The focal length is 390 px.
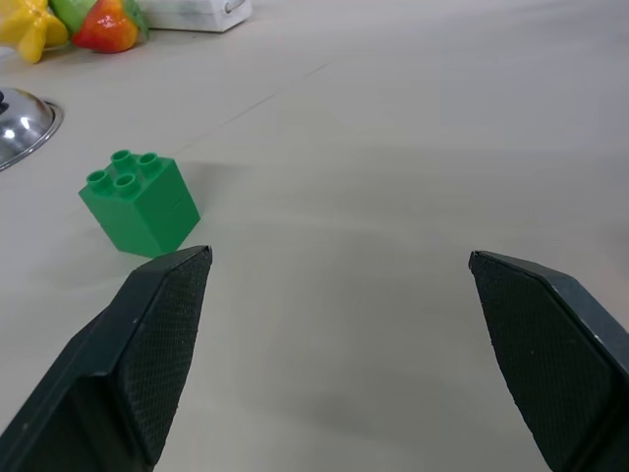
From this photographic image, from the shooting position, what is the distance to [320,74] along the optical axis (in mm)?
327

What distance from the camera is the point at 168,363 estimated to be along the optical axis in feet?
0.237

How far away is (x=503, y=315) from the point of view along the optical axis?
85mm

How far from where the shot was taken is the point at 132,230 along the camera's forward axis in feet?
0.615

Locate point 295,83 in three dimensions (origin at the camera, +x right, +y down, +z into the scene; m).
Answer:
(-0.016, -0.129, 0.322)

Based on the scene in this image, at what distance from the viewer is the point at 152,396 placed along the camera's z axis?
0.066 m

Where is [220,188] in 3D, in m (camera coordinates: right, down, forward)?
(-0.055, -0.029, 0.229)

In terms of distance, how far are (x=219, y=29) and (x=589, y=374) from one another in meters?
0.480

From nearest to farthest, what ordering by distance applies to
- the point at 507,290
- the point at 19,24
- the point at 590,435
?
the point at 590,435
the point at 507,290
the point at 19,24

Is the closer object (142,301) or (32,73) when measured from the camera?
(142,301)

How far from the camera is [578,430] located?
6.3cm

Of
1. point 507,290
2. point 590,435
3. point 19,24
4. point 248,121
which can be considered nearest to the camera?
point 590,435

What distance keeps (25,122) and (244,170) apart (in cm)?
20.5

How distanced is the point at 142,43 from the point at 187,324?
484mm

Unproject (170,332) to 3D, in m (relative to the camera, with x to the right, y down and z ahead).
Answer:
(-0.027, 0.018, 0.073)

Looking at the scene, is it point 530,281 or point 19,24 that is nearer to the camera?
point 530,281

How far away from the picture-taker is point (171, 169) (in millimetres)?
188

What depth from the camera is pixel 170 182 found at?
18.9 cm

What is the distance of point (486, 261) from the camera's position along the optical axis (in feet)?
0.311

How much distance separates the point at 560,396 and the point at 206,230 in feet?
0.573

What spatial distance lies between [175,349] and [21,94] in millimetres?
359

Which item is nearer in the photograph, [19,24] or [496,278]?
[496,278]
